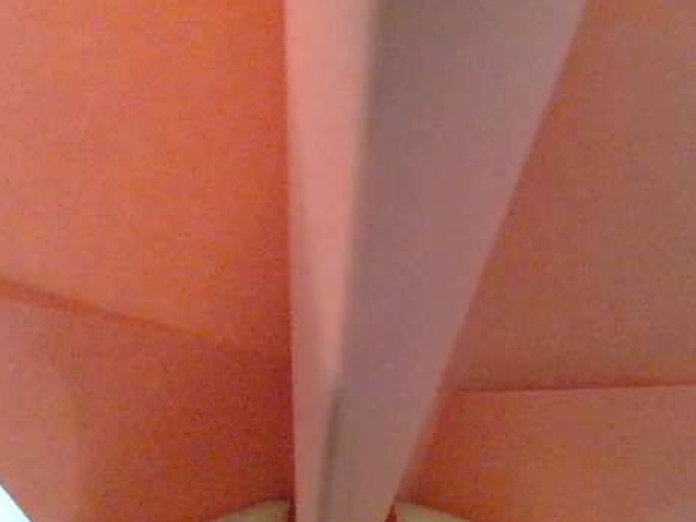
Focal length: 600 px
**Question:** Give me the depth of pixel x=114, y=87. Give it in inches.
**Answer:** 3.1 inches

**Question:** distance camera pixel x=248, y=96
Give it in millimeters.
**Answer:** 78 millimeters

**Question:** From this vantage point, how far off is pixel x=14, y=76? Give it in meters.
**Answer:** 0.078 meters

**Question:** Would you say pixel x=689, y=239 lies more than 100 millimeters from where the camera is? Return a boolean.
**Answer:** false

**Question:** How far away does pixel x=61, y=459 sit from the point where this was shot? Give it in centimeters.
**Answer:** 8.5 centimeters

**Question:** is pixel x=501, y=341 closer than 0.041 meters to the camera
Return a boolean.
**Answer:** false

